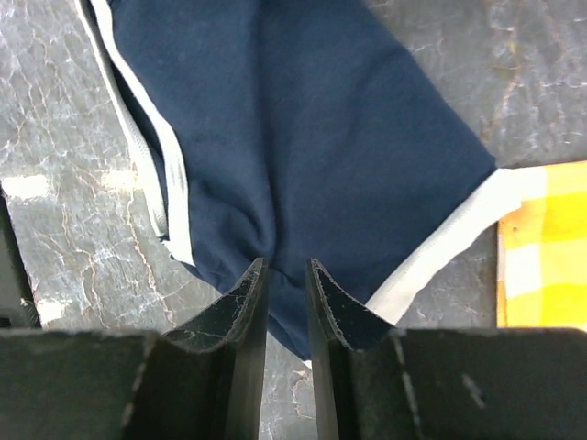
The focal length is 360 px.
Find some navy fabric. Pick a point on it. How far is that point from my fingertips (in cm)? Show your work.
Where the fingertips would meet: pixel (287, 270), depth ≈ 14.9 cm
Navy fabric: pixel (326, 153), depth ≈ 16.2 cm
Ahead = object depth − fingertip depth = 16.2 − 14.9 = 1.3 cm
Right of the fingertips ≈ 1.8 cm
Down from the fingertips ≈ -5.1 cm
Straight-line distance = √(ahead² + right² + down²) = √(1.3² + 1.8² + (-5.1)²) = 5.6 cm
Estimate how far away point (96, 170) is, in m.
0.179
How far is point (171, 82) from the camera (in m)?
0.145
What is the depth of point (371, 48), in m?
0.149
